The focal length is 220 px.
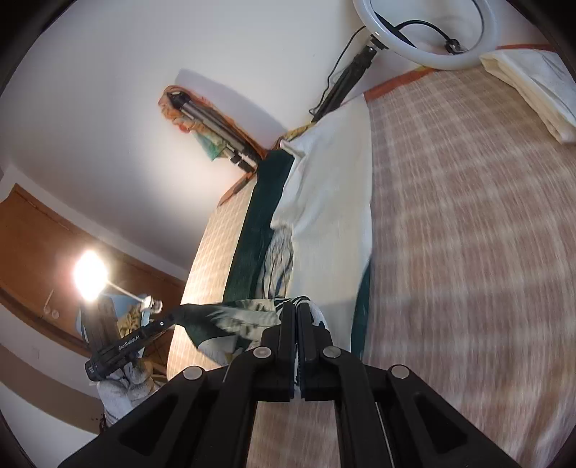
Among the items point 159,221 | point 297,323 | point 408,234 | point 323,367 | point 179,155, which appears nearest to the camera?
point 323,367

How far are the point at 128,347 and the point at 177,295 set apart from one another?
1474 mm

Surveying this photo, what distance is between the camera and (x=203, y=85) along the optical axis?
1.333ft

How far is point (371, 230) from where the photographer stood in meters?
0.189

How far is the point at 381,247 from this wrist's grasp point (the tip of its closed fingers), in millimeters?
90

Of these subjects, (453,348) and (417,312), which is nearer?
(453,348)

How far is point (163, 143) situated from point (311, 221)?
2.018ft

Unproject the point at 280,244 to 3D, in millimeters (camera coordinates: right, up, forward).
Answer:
(-12, 1, 301)

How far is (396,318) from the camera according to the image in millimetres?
126

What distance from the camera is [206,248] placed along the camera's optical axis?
60.0cm

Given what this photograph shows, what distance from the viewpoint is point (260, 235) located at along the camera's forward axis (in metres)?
0.356

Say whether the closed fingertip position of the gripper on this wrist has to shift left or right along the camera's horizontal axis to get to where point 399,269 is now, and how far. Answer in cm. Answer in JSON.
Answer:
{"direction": "right", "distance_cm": 7.7}

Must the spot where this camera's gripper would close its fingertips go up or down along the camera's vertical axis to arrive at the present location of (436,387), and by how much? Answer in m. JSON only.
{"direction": "down", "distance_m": 0.039}

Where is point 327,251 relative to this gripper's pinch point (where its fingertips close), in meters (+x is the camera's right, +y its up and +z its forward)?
(0.037, 0.031, 0.093)

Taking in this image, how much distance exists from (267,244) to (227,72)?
1.332 ft

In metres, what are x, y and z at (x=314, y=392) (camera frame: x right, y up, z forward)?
(0.009, -0.052, 0.066)

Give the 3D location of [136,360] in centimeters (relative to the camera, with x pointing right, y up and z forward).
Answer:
(-19.2, -14.5, 20.4)

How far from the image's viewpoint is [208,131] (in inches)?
17.84

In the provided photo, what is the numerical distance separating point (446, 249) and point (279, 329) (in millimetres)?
119

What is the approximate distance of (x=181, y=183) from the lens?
0.748 m

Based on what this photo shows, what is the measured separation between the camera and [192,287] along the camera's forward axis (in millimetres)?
542

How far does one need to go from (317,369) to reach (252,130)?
561 millimetres

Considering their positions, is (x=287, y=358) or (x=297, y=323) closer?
(x=287, y=358)

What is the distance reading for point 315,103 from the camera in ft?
1.363

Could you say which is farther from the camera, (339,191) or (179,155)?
(179,155)

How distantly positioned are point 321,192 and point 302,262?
0.108m

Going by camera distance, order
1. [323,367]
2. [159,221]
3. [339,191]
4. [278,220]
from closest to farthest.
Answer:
[323,367] < [339,191] < [278,220] < [159,221]
